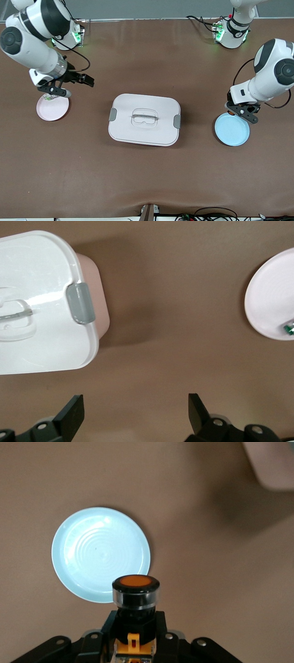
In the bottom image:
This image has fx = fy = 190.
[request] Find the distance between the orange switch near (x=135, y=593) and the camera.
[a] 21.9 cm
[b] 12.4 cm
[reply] [b]
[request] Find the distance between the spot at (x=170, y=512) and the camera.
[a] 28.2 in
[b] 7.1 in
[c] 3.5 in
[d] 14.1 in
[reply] [d]
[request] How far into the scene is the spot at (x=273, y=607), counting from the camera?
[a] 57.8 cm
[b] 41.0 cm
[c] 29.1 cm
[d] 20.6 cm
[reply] [b]
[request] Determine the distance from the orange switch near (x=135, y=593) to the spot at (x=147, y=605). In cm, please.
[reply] 1.2 cm
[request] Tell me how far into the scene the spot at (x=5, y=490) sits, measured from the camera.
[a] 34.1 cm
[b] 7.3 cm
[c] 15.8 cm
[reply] [a]
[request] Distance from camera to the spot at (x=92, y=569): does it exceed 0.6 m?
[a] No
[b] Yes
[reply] [a]
